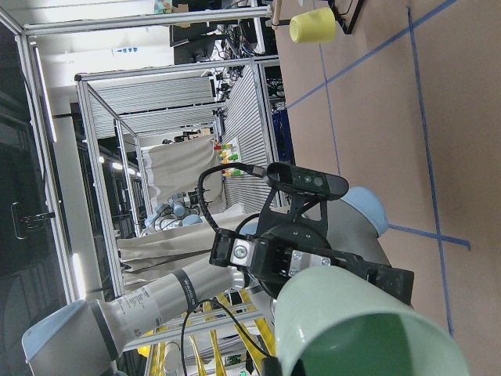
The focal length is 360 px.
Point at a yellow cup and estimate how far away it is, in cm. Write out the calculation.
Position in the image: (314, 27)
Edges: (290, 25), (335, 25)
Span in pixels = 335 − 290 = 45 px
Real span ≈ 10.1 cm
Depth = focal length × real span ÷ span in pixels = 360 × 10.1 ÷ 45 = 80.8 cm
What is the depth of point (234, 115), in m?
2.791
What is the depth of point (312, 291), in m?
0.187
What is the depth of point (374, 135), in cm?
87.2
